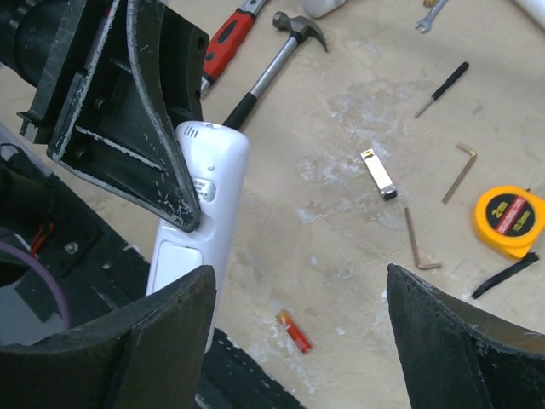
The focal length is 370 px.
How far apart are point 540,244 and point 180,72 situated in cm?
32.3

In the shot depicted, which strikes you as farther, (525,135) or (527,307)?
(525,135)

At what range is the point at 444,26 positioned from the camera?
1.317ft

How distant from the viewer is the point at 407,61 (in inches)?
15.81

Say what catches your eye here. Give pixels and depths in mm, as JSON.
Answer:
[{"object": "hammer", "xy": [273, 64], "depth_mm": 439}]

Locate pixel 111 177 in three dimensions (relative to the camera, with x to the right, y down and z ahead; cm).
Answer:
(-8.8, -1.5, 21.1)

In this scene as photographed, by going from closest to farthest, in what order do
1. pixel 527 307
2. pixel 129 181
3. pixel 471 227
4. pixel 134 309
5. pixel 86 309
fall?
pixel 134 309, pixel 129 181, pixel 527 307, pixel 471 227, pixel 86 309

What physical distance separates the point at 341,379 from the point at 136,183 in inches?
9.51

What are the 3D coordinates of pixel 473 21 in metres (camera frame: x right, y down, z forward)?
(0.224, -0.204, 0.394)

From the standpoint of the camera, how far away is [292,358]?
1.111ft

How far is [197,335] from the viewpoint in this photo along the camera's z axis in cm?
12.4

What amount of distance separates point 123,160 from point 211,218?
5.6cm

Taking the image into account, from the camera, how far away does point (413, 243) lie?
1.106ft

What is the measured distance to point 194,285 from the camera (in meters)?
0.12

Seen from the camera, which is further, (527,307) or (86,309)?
(86,309)

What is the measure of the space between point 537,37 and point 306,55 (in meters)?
0.25

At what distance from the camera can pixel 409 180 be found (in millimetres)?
359

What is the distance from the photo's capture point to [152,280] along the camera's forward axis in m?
0.22
